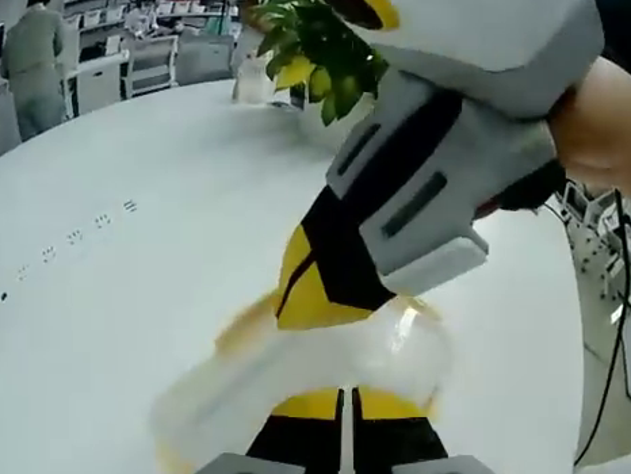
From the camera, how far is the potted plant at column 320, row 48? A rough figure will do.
approx. 37 cm
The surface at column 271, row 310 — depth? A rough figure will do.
approx. 24 cm
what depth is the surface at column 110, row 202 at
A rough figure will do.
approx. 31 cm
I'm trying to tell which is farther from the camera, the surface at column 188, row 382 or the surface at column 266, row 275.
the surface at column 266, row 275
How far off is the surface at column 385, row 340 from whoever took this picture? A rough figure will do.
approx. 24 cm
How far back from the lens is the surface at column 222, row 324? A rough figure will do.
approx. 22 cm
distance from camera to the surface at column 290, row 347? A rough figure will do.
approx. 22 cm
